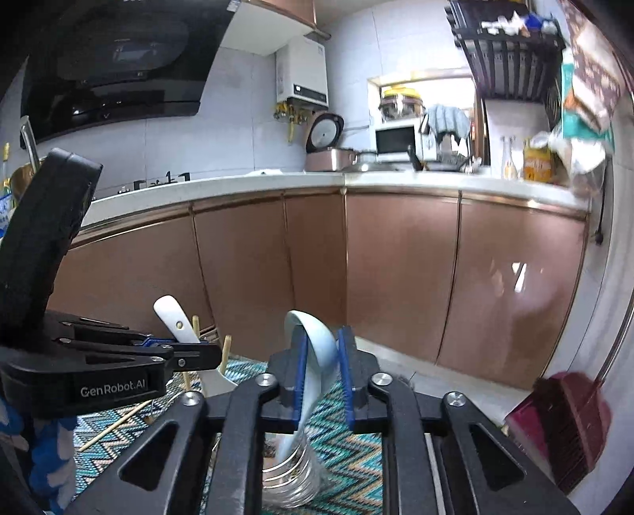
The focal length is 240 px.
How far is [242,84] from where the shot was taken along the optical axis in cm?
100.7

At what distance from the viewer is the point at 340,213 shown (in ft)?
3.106

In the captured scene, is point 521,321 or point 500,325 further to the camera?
point 500,325

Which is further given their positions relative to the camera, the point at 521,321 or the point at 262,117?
the point at 262,117

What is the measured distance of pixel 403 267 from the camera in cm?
85.6

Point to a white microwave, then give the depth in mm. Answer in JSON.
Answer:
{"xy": [396, 139], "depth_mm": 1205}

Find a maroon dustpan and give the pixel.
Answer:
(563, 428)

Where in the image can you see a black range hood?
[119, 63]

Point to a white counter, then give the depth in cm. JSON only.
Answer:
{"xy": [246, 184], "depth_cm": 60.2}

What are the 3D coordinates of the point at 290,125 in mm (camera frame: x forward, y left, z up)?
(1305, 198, 882)

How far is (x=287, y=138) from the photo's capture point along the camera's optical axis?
1.327m

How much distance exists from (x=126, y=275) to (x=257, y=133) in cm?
108.2

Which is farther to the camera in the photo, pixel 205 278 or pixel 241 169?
pixel 241 169

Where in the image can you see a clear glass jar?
[291,479]

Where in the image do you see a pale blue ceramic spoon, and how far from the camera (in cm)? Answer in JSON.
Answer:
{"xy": [313, 349], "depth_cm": 11.2}

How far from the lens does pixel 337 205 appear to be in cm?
92.0

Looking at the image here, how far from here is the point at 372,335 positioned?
104.8 centimetres

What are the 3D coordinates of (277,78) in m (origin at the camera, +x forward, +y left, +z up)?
(1.114, 0.266, 1.141)

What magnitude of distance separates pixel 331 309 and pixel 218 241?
578 millimetres

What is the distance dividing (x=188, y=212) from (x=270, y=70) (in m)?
1.226

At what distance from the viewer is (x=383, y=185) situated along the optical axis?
814mm

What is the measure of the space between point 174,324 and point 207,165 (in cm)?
112.0

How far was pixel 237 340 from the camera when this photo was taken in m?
0.680
